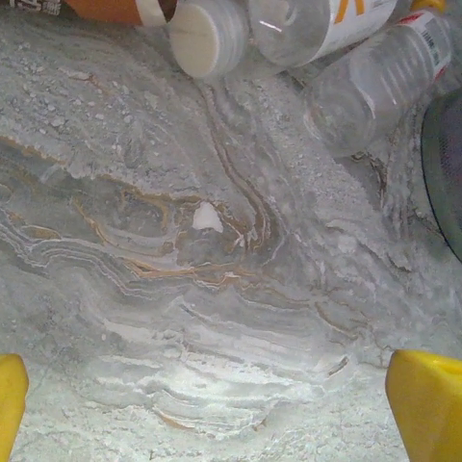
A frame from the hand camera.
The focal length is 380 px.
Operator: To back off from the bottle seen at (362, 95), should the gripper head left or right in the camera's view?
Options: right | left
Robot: left
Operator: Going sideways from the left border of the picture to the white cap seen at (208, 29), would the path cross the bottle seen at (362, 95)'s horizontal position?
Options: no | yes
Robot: no
